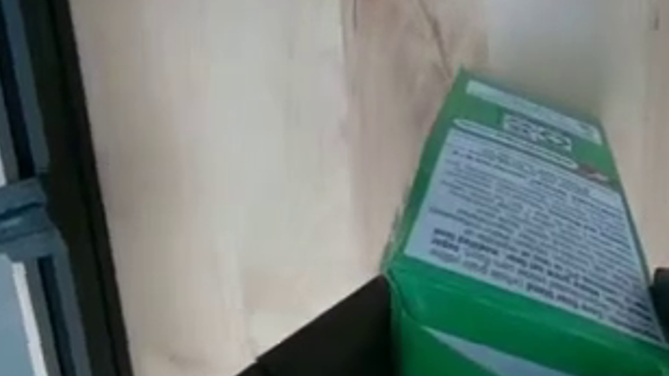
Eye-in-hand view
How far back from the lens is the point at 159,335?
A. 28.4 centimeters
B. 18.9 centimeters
A.
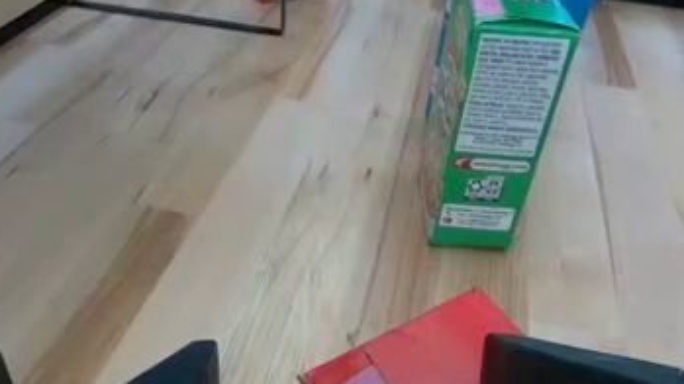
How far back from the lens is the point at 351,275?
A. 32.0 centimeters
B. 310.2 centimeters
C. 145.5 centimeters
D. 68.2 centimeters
A.
